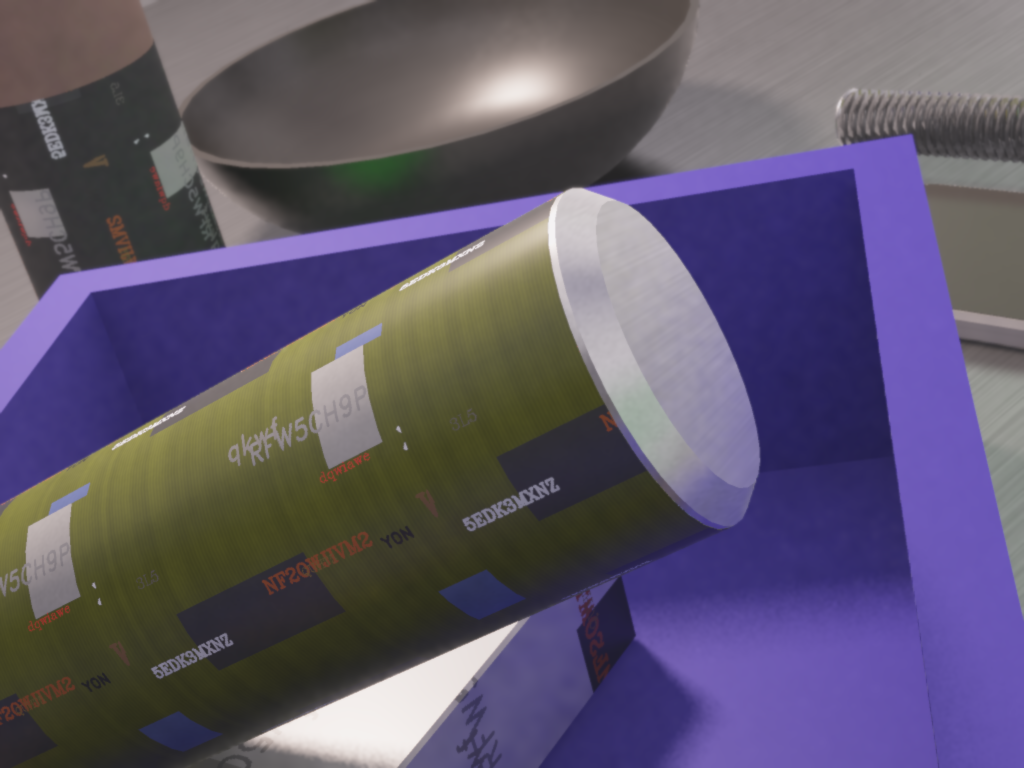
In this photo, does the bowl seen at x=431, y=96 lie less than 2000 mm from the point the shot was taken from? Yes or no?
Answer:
Yes.
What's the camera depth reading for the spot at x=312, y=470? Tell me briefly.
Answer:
The spot at x=312, y=470 sits about 225 mm away.
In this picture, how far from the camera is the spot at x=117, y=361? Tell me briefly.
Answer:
The depth is 385 mm.
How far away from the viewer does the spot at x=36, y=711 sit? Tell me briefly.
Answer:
Close to 248 mm.
